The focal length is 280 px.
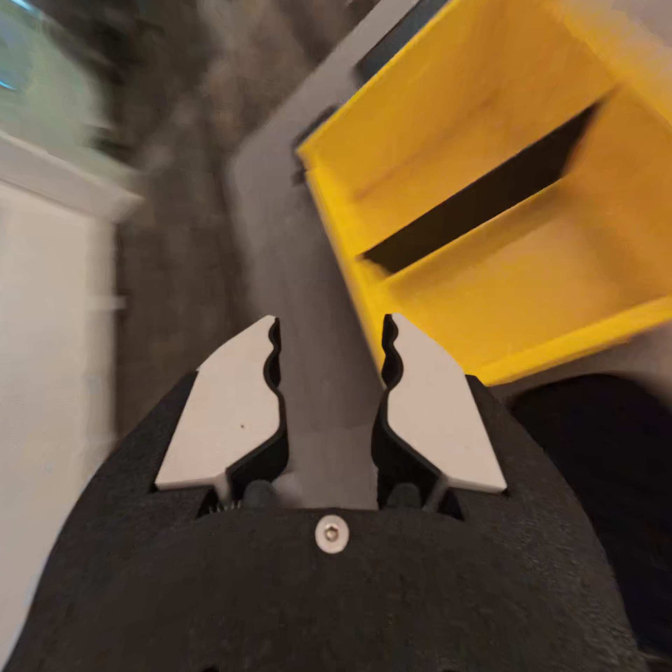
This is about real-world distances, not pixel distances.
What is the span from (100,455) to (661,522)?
2.662 meters

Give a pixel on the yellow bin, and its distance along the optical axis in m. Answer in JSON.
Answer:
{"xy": [491, 291], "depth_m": 0.281}

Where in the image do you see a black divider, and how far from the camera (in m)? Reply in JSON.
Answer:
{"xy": [480, 203], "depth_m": 0.253}

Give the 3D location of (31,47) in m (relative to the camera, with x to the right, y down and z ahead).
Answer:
(-3.133, -2.971, 2.899)

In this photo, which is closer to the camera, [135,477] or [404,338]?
[135,477]

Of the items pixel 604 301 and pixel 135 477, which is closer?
pixel 135 477

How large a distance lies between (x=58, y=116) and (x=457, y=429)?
176.79 inches

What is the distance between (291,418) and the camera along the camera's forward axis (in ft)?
1.250

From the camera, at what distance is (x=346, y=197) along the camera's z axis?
349 millimetres

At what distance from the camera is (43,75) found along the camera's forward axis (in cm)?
287.5

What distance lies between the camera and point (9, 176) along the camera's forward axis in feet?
7.121

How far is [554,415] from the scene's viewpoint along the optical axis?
233 millimetres

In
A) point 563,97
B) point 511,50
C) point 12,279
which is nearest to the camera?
point 563,97

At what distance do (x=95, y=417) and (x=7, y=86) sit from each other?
312.6 cm

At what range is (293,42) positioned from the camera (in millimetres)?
1658

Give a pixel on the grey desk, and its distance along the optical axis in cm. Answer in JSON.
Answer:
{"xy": [320, 400], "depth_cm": 36.3}

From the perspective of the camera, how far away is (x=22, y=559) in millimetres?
1512

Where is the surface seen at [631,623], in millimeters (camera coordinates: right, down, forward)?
(203, 197, 194)

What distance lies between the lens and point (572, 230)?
255 millimetres

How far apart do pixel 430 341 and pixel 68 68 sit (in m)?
5.240
